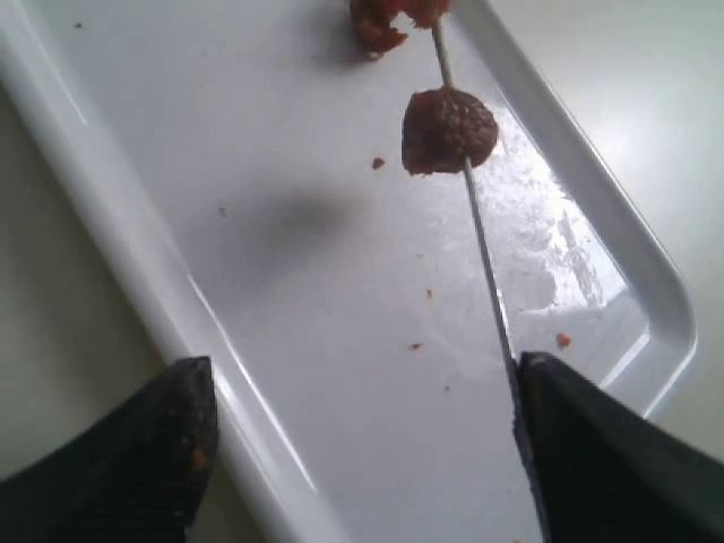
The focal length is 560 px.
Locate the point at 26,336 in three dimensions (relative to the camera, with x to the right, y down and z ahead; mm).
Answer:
(-75, 20, 126)

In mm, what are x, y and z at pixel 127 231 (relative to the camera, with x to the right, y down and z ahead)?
(-57, -4, 137)

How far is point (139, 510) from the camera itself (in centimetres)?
8.2

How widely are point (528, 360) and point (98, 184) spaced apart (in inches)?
4.28

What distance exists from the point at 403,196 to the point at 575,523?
119 mm

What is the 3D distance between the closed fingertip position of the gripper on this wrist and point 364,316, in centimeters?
4.8

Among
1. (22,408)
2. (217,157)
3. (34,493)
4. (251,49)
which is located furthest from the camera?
(251,49)

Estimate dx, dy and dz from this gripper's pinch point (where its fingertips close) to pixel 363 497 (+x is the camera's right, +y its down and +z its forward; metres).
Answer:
(-0.001, 0.034, 0.027)

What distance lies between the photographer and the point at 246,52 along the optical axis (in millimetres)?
183

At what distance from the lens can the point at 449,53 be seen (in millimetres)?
232

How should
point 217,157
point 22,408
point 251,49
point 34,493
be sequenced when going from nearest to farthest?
point 34,493 → point 22,408 → point 217,157 → point 251,49

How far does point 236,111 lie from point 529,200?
11.8 cm

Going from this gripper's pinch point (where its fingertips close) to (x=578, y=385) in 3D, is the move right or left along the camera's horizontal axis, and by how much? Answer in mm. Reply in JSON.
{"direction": "right", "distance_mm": 37}

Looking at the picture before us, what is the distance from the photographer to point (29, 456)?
11.9 centimetres

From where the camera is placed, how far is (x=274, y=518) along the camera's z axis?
0.13m

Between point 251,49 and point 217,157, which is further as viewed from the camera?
point 251,49

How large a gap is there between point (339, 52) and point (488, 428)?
0.14 metres

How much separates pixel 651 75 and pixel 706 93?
50 mm

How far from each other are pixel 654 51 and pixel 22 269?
333 mm

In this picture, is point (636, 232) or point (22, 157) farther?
point (636, 232)

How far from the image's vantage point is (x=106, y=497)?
0.236 feet

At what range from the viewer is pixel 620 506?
77mm

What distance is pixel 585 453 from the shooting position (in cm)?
8.8

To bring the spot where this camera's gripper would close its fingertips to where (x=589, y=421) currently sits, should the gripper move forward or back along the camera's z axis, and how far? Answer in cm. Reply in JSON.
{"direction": "back", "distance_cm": 3.3}

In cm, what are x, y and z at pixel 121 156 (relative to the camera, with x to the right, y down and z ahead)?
(-6.4, -2.4, 15.0)

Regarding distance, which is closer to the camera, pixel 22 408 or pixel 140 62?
pixel 22 408

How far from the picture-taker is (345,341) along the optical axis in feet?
0.53
